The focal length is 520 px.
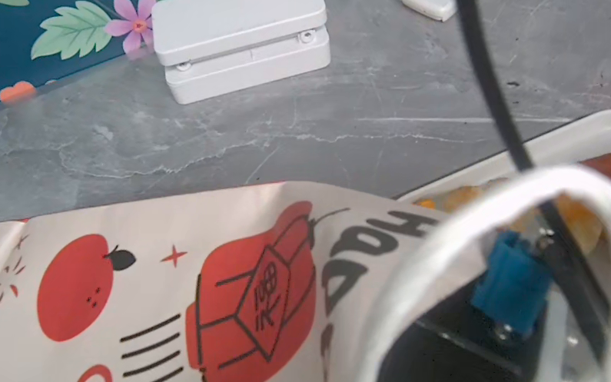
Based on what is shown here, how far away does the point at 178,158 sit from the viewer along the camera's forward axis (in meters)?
0.414

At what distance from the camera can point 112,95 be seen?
0.469 m

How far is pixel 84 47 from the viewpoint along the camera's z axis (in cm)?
51.0

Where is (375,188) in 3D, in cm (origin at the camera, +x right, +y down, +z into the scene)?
(5.0, -0.1, 36.9)

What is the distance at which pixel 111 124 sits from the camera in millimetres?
448

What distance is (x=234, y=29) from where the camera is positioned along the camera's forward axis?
1.349 ft

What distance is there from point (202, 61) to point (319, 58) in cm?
9.7

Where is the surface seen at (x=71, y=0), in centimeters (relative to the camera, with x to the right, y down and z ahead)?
(-21.1, -16.1, 48.0)

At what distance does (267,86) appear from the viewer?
1.471ft

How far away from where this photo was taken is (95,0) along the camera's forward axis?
0.487 m

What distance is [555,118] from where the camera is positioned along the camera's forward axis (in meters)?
0.382

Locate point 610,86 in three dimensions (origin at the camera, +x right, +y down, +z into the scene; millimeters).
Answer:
(240, -76, 392)

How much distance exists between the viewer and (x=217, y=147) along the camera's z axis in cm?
41.6

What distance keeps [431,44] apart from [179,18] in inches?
8.46
